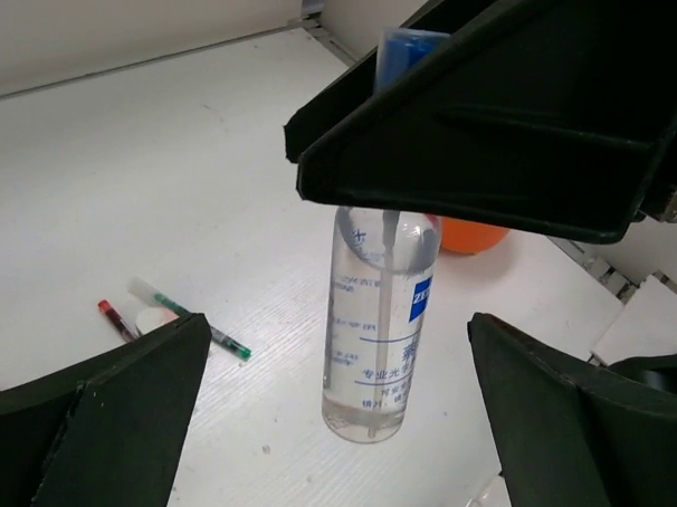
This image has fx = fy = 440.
The side of the gripper that the green pen is on is the left.
Counting only the direction the gripper points, the green pen is ahead of the jaw tips by 19 cm.
